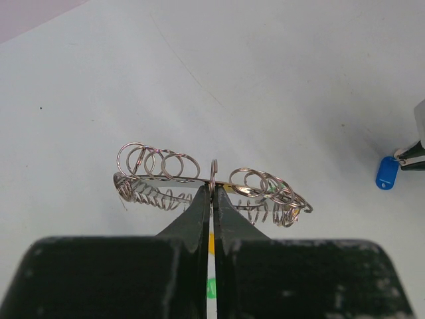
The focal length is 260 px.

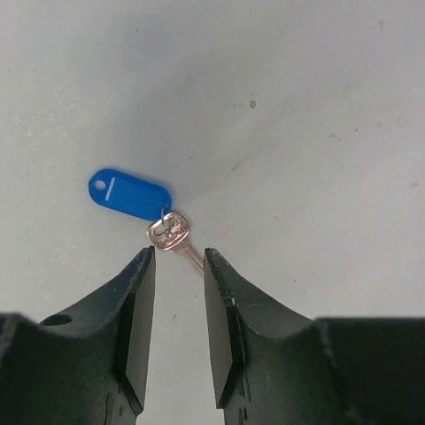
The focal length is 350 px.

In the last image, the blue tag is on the left.
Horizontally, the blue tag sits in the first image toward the right.
